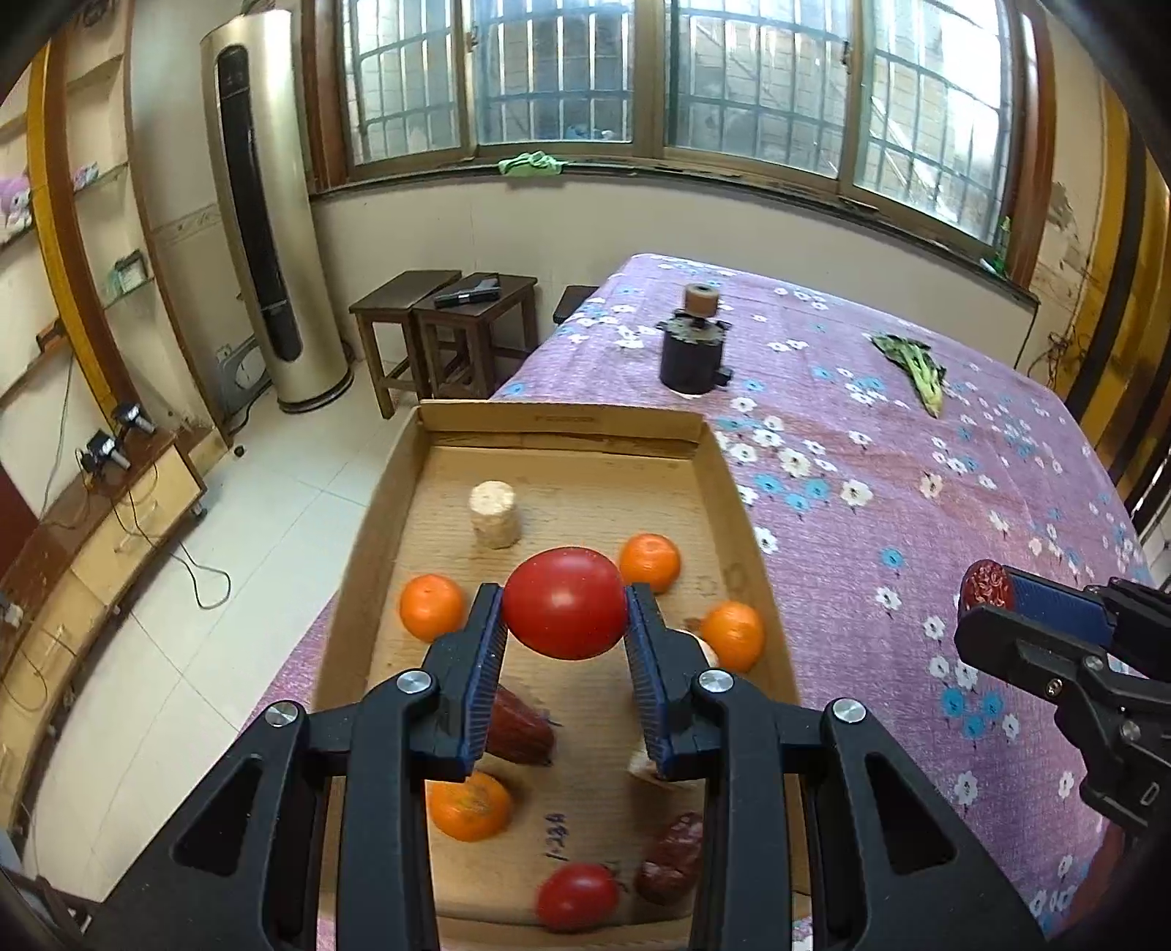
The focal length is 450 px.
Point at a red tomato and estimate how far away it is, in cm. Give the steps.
Pixel: (563, 606)
Opposite edges: (502, 603), (625, 603)
Size in pixels = 625 - 502 = 123 px
True size: about 3.0 cm
Depth = focal length * true size / size in pixels = 450 * 3.0 / 123 = 11.0 cm
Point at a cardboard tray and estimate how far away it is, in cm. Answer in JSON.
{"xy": [595, 477], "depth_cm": 30.6}
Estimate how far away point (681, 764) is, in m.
0.07
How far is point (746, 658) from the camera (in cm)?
18.9
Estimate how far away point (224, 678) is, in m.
0.87
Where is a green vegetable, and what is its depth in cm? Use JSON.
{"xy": [913, 355], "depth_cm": 44.8}
